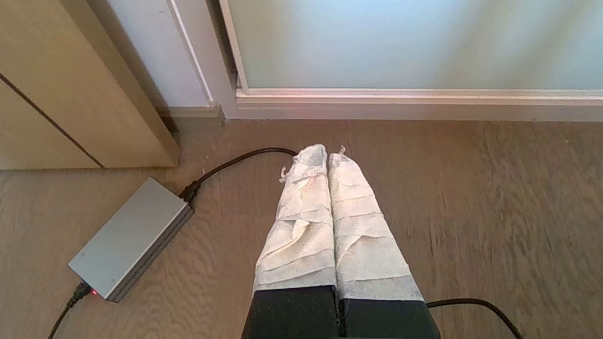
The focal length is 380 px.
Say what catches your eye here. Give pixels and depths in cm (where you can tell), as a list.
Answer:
- flat grey metal power brick (132, 239): 66.2 cm
- thin black cable (231, 163)
- beige wooden cabinet panel (0, 90): 52.8 cm

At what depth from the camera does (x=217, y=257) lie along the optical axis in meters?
0.704

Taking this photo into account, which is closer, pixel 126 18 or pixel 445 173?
pixel 126 18

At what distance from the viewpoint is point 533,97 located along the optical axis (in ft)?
2.540

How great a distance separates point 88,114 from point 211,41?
22.8 centimetres

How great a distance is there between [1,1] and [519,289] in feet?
2.803

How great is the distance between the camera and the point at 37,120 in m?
0.598

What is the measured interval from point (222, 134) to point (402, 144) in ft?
1.248

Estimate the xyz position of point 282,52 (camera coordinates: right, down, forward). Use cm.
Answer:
(-3.4, -20.7, 67.4)

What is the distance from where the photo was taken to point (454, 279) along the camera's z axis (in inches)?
27.02

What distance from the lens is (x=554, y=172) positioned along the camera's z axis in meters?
0.773

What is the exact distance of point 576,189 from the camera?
2.484 ft

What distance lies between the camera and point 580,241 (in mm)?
713

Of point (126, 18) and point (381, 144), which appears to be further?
point (381, 144)

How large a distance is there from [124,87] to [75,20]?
0.413 ft

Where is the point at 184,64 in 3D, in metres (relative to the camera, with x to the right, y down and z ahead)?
(-0.201, -0.182, 0.650)

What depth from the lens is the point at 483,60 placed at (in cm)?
69.3
